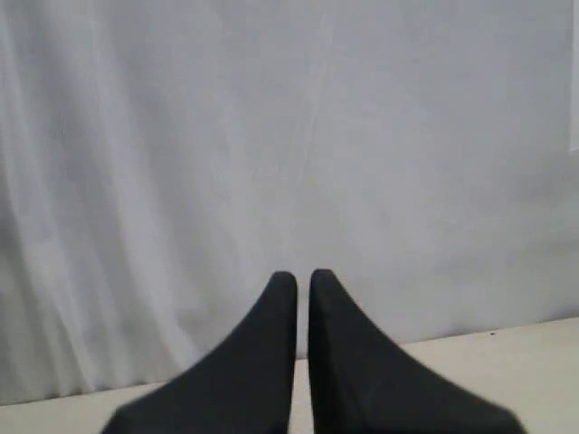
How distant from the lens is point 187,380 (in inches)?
2.60

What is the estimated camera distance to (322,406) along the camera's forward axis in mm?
90

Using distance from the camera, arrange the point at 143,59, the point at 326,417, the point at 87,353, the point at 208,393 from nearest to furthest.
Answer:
the point at 208,393, the point at 326,417, the point at 143,59, the point at 87,353

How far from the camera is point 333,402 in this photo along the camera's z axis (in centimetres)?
6.9

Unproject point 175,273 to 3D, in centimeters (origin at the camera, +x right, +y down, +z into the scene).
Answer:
(-19.0, 12.5, 75.5)

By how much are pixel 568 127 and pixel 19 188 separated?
33.78 inches

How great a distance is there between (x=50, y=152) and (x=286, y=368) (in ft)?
2.56

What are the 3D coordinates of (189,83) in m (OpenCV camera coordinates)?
(-0.151, -0.178, 0.685)

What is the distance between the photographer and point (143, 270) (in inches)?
30.00

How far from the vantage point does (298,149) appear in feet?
2.25

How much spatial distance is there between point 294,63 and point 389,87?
0.14 metres

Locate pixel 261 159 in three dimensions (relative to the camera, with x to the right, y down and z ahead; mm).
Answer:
(-43, -63, 697)

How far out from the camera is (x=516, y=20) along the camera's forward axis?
609mm

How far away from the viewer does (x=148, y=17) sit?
0.67 metres

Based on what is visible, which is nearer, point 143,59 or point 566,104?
point 566,104

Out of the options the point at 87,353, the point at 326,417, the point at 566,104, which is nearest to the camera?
the point at 326,417

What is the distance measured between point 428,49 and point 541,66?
0.15m

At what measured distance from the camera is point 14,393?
84.7 centimetres

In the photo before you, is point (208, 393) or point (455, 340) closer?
point (208, 393)

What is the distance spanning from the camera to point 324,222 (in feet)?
2.31

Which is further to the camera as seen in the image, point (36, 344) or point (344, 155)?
point (36, 344)

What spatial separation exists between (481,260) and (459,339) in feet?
0.42

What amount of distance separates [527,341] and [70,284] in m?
0.74
